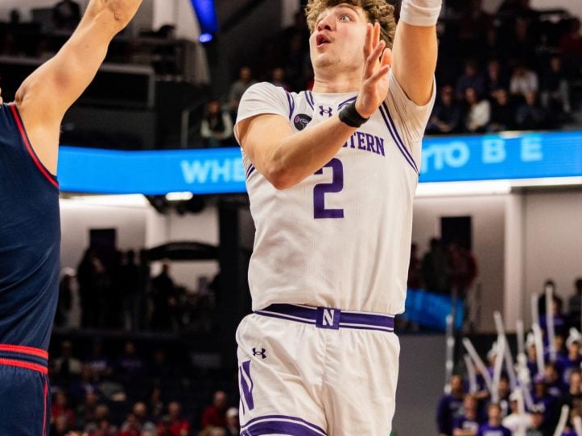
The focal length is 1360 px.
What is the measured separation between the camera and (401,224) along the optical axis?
4907 mm

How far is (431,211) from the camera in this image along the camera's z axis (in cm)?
3203

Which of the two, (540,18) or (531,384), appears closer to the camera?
(531,384)

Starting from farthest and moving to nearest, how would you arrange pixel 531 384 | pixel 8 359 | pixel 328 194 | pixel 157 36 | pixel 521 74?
pixel 157 36
pixel 521 74
pixel 531 384
pixel 328 194
pixel 8 359

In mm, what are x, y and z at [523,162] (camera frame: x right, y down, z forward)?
(3975, -942, 23102)

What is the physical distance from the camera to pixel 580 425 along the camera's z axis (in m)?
17.7

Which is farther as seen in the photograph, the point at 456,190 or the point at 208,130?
the point at 456,190

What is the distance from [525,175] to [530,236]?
8046 millimetres

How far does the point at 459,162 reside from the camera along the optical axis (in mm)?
23460

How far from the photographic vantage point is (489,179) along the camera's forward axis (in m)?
23.1

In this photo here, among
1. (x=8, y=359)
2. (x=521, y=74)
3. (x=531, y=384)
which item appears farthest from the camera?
(x=521, y=74)

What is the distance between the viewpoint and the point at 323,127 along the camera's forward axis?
14.1 ft

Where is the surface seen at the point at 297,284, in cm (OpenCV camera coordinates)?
(2, 23, 473)

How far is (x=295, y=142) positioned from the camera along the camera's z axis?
4339 mm

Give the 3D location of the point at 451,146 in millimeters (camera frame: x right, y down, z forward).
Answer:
(2790, -1255, 23564)

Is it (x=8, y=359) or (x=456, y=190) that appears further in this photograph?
(x=456, y=190)

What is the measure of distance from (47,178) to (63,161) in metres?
21.8

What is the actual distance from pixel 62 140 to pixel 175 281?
6433 millimetres

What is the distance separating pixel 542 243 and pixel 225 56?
8.30 m

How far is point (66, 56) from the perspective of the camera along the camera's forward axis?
417cm

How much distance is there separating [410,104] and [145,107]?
22.8 m

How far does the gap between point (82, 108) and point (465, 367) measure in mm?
9404

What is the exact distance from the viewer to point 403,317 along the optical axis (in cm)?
2564
